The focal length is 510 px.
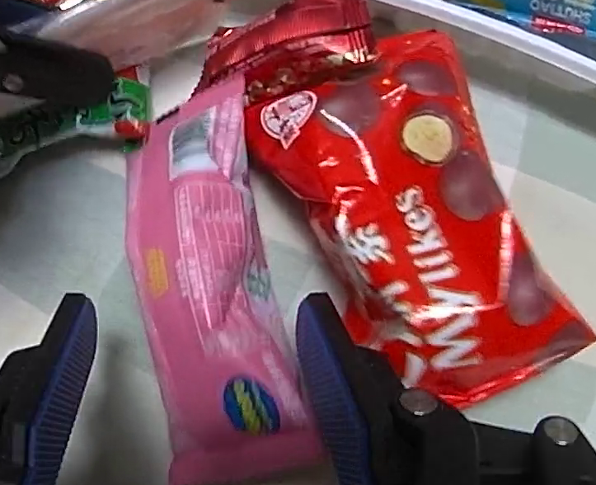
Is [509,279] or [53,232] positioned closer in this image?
[509,279]

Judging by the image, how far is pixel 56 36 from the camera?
0.430 ft

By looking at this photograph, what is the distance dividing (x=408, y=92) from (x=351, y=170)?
0.090 feet

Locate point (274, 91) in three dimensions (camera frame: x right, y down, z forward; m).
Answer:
(-0.006, -0.043, 0.142)

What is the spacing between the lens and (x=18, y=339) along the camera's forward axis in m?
0.141

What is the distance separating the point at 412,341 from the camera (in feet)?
0.358

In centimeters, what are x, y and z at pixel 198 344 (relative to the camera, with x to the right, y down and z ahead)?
(-2.3, 2.4, 11.6)

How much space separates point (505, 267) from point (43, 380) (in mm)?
96

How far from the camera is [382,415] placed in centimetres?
8.2

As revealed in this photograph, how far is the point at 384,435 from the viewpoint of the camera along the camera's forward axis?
0.255 feet

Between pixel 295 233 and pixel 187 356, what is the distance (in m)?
0.056

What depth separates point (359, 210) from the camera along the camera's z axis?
120mm

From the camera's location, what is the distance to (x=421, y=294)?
0.109 meters

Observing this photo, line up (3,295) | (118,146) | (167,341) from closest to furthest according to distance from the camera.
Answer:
(167,341)
(3,295)
(118,146)

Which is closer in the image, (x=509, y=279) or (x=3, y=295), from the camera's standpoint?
(x=509, y=279)

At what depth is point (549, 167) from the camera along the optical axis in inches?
6.54

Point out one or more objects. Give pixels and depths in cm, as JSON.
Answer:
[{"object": "pink wafer pack", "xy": [215, 280], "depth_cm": 11.9}]

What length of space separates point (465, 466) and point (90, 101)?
0.144 metres
